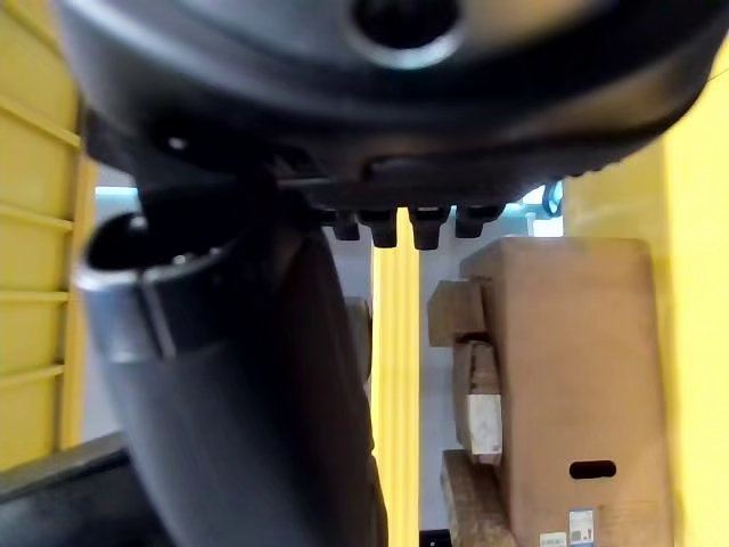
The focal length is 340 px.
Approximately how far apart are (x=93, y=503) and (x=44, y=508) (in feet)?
0.051

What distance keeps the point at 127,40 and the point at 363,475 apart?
79 mm

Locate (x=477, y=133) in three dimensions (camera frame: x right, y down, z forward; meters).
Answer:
(0.016, -0.021, 0.051)

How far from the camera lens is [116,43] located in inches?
1.75

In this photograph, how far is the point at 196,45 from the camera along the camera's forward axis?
0.044 m

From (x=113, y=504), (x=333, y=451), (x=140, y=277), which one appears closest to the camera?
(x=140, y=277)

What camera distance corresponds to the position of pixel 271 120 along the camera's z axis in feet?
0.160

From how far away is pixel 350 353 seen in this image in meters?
0.065

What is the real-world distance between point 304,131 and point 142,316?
0.107 ft

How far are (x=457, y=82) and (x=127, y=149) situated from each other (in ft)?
0.161

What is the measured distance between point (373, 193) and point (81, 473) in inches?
4.05

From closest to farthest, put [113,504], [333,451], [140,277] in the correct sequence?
[140,277]
[333,451]
[113,504]

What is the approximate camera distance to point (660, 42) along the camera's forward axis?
0.144 feet

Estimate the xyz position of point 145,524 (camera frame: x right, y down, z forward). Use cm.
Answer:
(-5.5, 5.9, 8.3)

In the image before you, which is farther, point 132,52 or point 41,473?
point 41,473

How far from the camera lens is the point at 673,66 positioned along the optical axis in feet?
0.152

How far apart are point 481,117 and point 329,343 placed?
1.59 inches

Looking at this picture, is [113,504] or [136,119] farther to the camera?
[113,504]

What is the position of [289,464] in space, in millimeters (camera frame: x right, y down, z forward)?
(-13, 29, 54)

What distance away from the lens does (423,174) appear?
60 millimetres

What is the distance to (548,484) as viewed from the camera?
136 mm

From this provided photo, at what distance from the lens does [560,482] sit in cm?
13.6

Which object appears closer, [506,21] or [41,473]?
[506,21]
